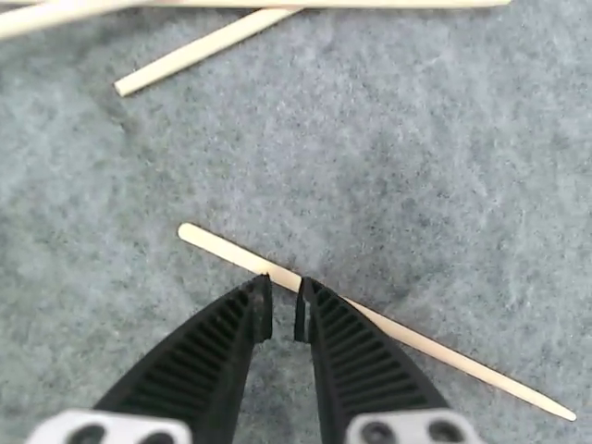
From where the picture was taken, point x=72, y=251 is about 4.9 inches away.
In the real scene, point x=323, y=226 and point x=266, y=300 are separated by 1.7 inches, point to point.
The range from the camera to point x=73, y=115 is 5.0 inches.
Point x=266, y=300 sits 4.8 inches from the camera.
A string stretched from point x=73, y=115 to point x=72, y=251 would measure 1.6 inches.
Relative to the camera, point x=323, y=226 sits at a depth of 6.0 inches.
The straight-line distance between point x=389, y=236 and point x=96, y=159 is 4.2 inches.
